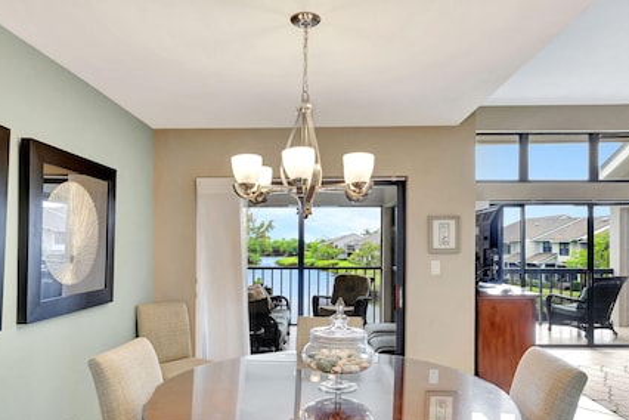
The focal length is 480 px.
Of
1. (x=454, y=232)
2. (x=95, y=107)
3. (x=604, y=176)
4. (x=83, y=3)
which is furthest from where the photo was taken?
(x=604, y=176)

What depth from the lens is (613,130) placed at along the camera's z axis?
592 cm

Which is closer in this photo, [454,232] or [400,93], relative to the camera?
[400,93]

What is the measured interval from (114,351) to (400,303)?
265cm

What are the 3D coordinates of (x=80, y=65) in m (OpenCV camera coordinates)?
(-1.30, -0.80, 2.71)

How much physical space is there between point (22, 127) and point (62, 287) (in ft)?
2.86

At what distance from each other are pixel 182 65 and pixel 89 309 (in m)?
1.59

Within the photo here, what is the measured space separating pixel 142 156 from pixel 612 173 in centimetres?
553

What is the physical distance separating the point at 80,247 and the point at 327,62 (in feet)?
5.86

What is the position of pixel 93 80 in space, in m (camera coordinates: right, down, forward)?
(-1.34, -0.78, 2.95)

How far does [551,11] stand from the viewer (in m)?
2.02

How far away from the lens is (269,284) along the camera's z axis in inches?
272

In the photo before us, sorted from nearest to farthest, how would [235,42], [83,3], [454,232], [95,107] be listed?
[83,3] → [235,42] → [95,107] → [454,232]

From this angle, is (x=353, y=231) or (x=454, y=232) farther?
(x=353, y=231)

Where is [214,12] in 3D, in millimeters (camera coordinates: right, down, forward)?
(-429, -848, 2093)

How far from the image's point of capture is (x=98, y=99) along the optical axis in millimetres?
3160

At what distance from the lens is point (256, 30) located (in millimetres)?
2263

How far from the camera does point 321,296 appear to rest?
21.3 feet

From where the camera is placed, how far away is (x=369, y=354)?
73.3 inches

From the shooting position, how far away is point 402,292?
409 centimetres

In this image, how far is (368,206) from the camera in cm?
675

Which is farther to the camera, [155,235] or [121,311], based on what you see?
[155,235]

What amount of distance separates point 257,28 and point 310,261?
4.81 m
